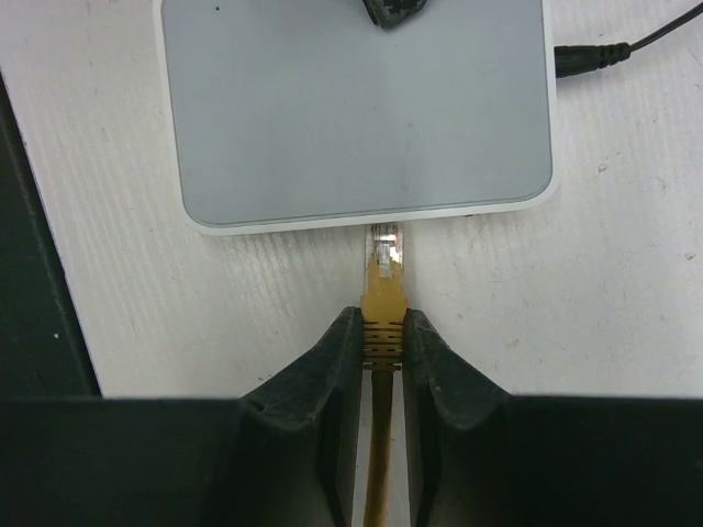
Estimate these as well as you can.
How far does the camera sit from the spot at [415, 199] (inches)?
Approx. 4.7 inches
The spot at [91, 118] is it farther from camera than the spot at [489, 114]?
Yes
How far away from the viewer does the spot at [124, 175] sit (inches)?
Approx. 6.1 inches
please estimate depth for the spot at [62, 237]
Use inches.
Approx. 6.2 inches
